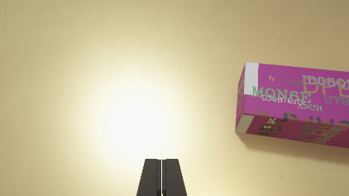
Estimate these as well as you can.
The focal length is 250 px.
Relative to the camera, the box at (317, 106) sits at a depth of 16.7 centimeters.
To center the box on the tool axis, the gripper moves 10.3 centimeters right and 3.4 centimeters up.
